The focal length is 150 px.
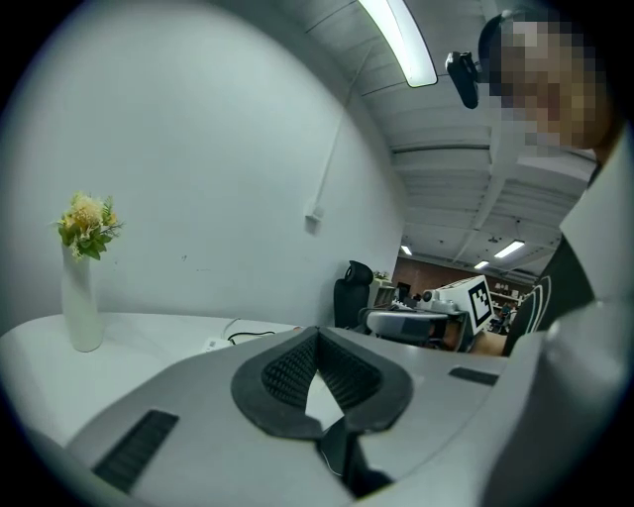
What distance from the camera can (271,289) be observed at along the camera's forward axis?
714mm

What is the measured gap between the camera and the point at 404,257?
4.947m

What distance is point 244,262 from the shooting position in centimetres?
59.6

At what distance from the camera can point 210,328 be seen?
433mm

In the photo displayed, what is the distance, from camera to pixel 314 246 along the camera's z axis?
2.864 ft

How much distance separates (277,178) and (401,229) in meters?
2.204

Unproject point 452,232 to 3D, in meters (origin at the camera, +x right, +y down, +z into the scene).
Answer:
(3.223, -0.513, 2.838)

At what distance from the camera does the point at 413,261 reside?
4.755 meters

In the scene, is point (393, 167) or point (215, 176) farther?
point (393, 167)

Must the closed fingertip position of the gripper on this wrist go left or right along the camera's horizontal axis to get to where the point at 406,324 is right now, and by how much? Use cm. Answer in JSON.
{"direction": "right", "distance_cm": 9.5}

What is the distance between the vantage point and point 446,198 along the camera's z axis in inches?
77.69

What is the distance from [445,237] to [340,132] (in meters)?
4.031

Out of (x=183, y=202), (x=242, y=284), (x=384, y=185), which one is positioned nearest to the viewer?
(x=183, y=202)

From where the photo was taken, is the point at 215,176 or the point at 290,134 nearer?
the point at 215,176

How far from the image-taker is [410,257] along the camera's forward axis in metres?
4.785

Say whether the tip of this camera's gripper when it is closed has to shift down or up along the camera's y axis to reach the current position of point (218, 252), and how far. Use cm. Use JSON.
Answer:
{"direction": "up", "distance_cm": 6.0}

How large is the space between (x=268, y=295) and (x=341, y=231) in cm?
63.6

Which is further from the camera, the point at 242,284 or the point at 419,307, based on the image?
the point at 242,284

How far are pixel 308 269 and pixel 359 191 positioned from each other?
2.445ft

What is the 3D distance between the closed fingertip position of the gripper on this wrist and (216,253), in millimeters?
563

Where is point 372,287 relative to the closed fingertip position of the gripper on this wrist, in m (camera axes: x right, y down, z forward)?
(0.575, 0.302, 1.374)

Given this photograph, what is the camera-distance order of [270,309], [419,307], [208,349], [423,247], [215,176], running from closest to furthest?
[419,307]
[208,349]
[215,176]
[270,309]
[423,247]

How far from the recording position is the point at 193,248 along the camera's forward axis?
447 mm

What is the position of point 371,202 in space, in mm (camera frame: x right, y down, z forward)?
(508, -474, 1296)

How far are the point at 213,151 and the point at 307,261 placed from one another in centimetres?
69.0

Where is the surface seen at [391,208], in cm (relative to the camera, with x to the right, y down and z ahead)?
(93.0, -56.4, 170.8)

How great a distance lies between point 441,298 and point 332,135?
3.421ft
